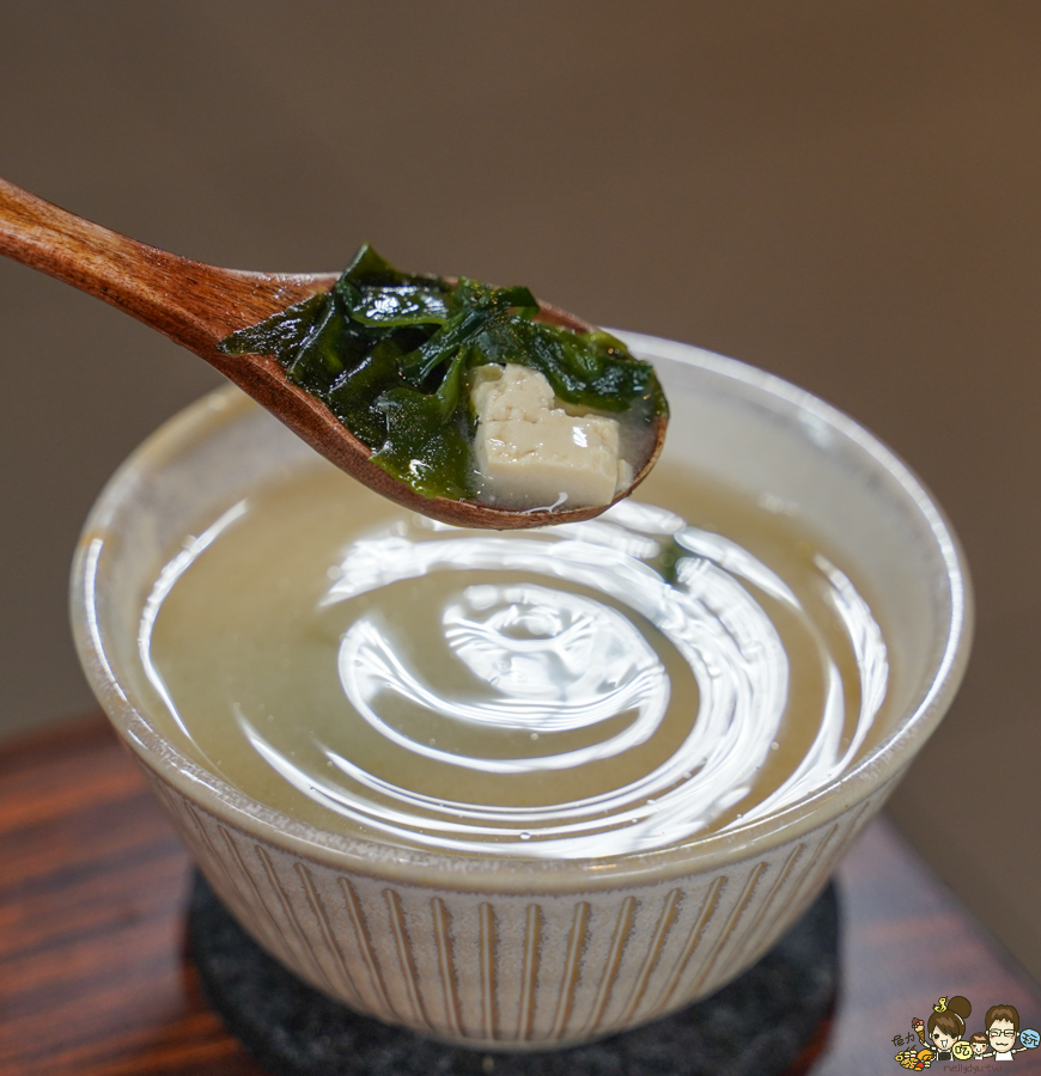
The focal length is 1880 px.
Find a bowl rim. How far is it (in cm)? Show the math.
Location: (522, 867)
Opposite edges: (98, 688), (960, 680)
Size in pixels = sqrt((960 - 98)^2 + (688 - 680)^2) = 862 px
Actual size ≈ 9.9 cm
Distance from the camera = focal length * actual size / size in pixels = 1880 * 9.9 / 862 = 21.6 cm
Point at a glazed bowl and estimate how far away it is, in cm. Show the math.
Location: (539, 908)
Opposite edges: (172, 814), (962, 664)
Size in pixels = sqrt((962 - 172)^2 + (814 - 664)^2) = 804 px
Actual size ≈ 9.5 cm
Distance from the camera = focal length * actual size / size in pixels = 1880 * 9.5 / 804 = 22.2 cm
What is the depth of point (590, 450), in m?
0.246
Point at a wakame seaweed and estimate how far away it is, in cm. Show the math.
Location: (430, 362)
Opposite edges: (221, 341), (659, 387)
Size in pixels = sqrt((659 - 221)^2 + (387 - 341)^2) = 440 px
Actual size ≈ 5.9 cm
Distance from the camera = focal length * actual size / size in pixels = 1880 * 5.9 / 440 = 25.2 cm
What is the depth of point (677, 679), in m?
0.264
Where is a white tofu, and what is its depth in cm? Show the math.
Location: (542, 444)
Opposite edges: (470, 390), (613, 497)
Size in pixels = sqrt((613 - 470)^2 + (497 - 390)^2) = 179 px
Actual size ≈ 2.3 cm
Distance from the camera = focal length * actual size / size in pixels = 1880 * 2.3 / 179 = 24.2 cm
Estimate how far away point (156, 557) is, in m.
0.272
